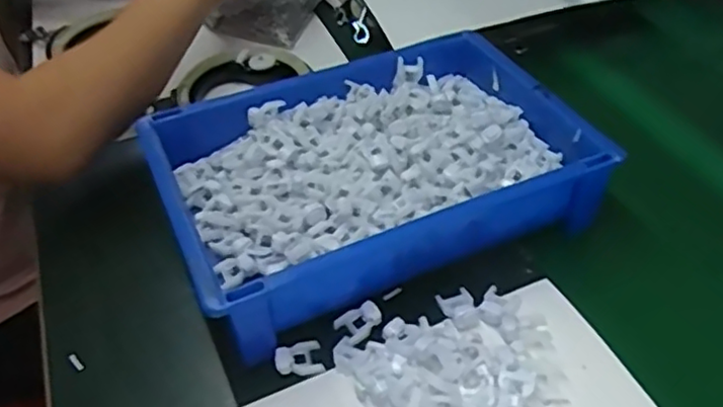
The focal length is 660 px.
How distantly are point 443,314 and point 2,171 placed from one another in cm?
37.6

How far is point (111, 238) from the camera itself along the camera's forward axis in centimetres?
56.5

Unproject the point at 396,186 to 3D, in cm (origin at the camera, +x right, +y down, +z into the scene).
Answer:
(2.5, -1.2, 47.4)

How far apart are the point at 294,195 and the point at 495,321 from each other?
169 millimetres

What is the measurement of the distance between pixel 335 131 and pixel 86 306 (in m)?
0.241

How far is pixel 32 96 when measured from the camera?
50.9cm

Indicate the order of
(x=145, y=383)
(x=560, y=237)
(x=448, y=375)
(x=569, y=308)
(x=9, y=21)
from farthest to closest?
(x=9, y=21) > (x=145, y=383) > (x=560, y=237) > (x=569, y=308) > (x=448, y=375)

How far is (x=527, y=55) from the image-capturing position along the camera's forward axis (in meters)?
0.685

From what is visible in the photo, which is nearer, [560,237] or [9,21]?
[560,237]

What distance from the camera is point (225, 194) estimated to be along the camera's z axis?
0.502 metres

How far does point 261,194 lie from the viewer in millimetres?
487

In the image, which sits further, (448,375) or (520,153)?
(520,153)

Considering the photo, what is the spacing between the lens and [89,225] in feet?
1.822

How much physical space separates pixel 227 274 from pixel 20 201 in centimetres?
25.2

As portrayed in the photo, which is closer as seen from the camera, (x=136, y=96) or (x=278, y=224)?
(x=278, y=224)

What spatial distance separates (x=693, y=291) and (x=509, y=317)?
165mm

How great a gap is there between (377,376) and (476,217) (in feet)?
0.411

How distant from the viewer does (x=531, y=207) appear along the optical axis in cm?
45.9

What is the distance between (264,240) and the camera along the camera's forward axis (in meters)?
0.457

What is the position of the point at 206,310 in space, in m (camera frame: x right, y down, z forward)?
(-0.089, 0.061, 0.378)

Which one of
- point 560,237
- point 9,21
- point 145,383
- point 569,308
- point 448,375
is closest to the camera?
point 448,375

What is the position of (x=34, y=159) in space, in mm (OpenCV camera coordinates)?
(-268, -36, 545)

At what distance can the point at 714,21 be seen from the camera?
752mm
